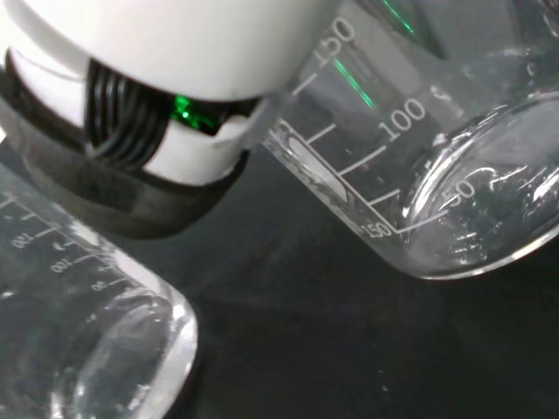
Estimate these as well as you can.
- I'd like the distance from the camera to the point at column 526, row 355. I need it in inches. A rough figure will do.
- around 5 in
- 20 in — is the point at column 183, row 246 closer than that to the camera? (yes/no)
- yes
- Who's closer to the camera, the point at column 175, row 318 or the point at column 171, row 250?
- the point at column 175, row 318
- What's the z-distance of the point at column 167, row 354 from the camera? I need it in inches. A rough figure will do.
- around 7 in
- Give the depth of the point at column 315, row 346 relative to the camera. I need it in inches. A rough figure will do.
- around 6 in
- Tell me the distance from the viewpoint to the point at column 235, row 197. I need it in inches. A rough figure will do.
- around 9 in
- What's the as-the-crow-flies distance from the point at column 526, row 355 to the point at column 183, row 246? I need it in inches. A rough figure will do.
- around 6 in
